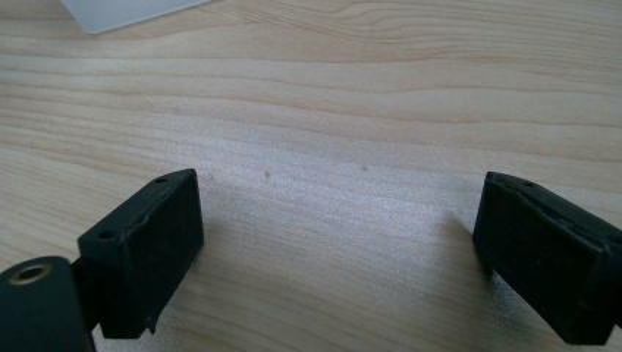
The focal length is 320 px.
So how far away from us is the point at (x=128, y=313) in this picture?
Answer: 0.062 m
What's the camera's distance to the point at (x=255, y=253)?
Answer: 0.098 m
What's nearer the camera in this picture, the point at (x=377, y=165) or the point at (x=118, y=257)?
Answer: the point at (x=118, y=257)
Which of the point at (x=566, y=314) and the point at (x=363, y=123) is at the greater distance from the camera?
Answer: the point at (x=363, y=123)
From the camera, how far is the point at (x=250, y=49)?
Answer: 0.136 m
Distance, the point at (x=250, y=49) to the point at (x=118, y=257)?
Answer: 0.104 m
